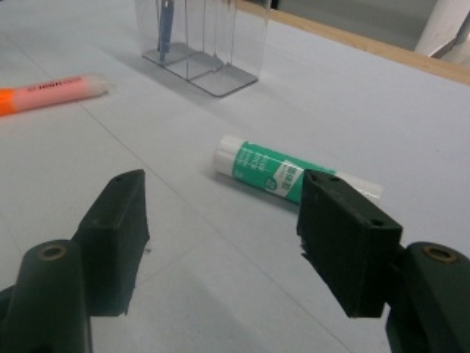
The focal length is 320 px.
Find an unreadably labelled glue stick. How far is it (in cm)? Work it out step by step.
Position in the image: (265, 168)
Edges: (289, 199), (302, 161)
Apparent span = √((302 - 289)² + (199 - 161)²) = 40 px
Real span ≈ 2.3 cm
Depth = focal length × real span / apparent span = 320 × 2.3 / 40 = 18.4 cm
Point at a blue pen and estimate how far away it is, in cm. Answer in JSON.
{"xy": [166, 21], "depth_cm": 29.1}
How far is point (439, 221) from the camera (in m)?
0.187
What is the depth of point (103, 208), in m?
0.079
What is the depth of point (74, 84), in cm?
27.9
